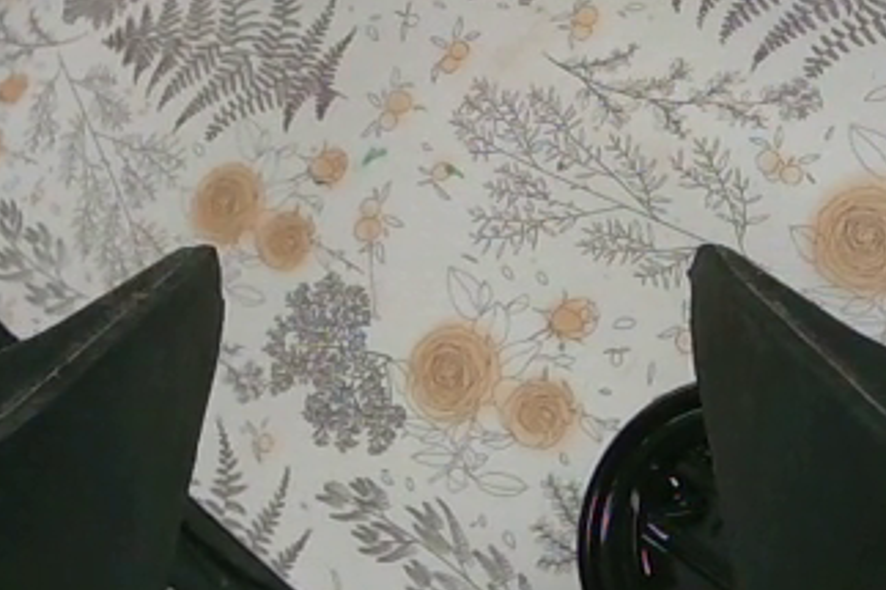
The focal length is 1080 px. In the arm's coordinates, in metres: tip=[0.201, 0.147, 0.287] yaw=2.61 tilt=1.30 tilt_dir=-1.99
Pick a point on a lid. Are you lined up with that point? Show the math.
Lid: at (654, 547)
Where the gripper would land if lowered vertically: (765, 472)
Offset right in the picture ≈ -0.017 m
Offset up in the picture ≈ -0.028 m
Picture right, in the arm's axes = (cos(yaw), sin(yaw)) = (cos(2.61), sin(2.61)) = (-0.862, 0.507)
Picture up, in the arm's axes = (-sin(yaw), cos(yaw)) = (-0.507, -0.862)
Move = offset right · picture right + offset up · picture up = -0.017 · (-0.862, 0.507) + (-0.028) · (-0.507, -0.862) = (0.029, 0.016) m
Goal = tip + move = (0.201, 0.147) + (0.029, 0.016) = (0.230, 0.163) m
Distance to move = √(0.029² + 0.016²) = 0.033 m
Lined up (within 0.02 m)? 0.033 ≥ 0.02, so no
